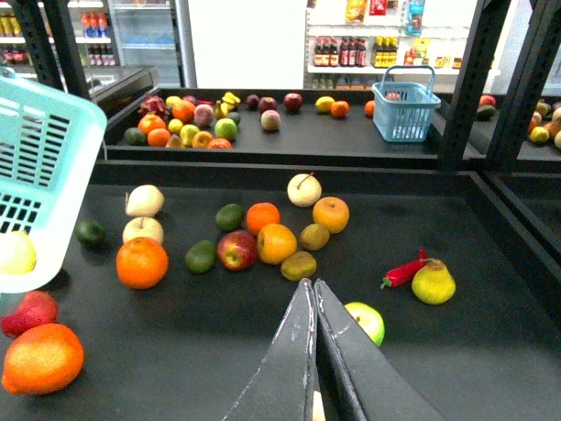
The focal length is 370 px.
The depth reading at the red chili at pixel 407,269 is 28.3 in.
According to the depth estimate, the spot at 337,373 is 2.8 in from the camera.
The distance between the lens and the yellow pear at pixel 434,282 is 25.5 in.
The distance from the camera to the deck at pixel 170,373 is 21.9 in.
